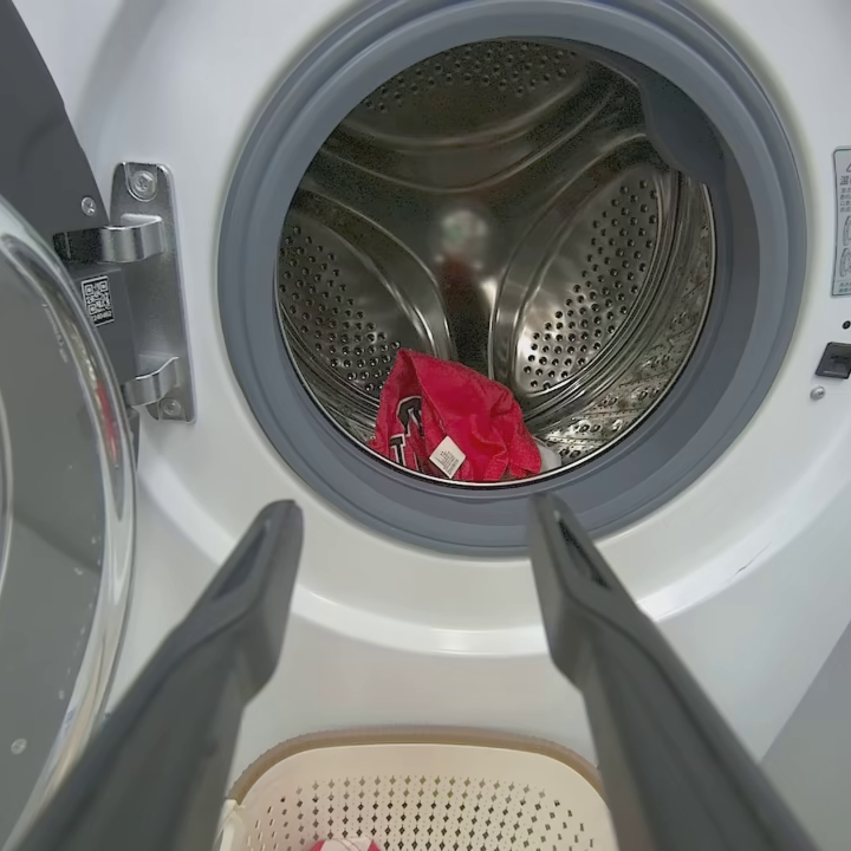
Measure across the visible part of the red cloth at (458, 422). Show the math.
True size ≈ 14.1 cm
Opposite edges: (381, 401), (536, 445)
Apparent size = √((536 − 381)² + (445 − 401)²) = 161 px
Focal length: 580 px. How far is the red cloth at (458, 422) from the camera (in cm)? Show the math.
Distance from the camera = focal length × true size / apparent size = 580 × 14.1 / 161 = 50.8 cm
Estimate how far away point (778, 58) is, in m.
0.27
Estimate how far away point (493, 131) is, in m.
0.54
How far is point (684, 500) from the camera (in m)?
0.39
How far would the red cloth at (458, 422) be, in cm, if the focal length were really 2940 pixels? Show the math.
Distance from the camera = focal length × true size / apparent size = 2940 × 14.1 / 161 = 257.5 cm
